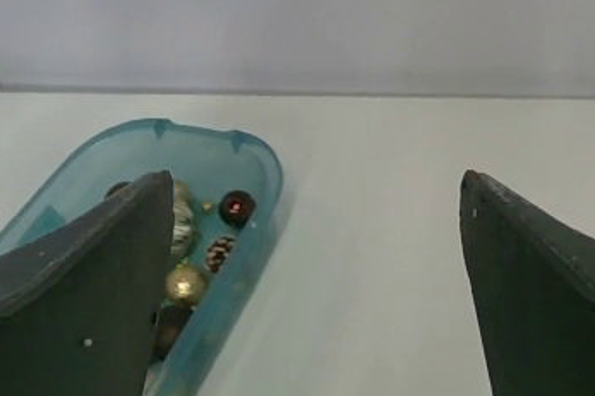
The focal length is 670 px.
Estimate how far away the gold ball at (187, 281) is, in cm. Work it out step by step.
Physical span ≈ 3.5 cm
Edges: (176, 303), (195, 266)
Span in pixels = √((195 - 176)² + (303 - 266)²) = 42 px
Distance from the camera = focal length × physical span / span in pixels = 670 × 3.5 / 42 = 55.8 cm
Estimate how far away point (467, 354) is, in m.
0.518
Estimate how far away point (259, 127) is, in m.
0.779
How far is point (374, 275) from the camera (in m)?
0.593
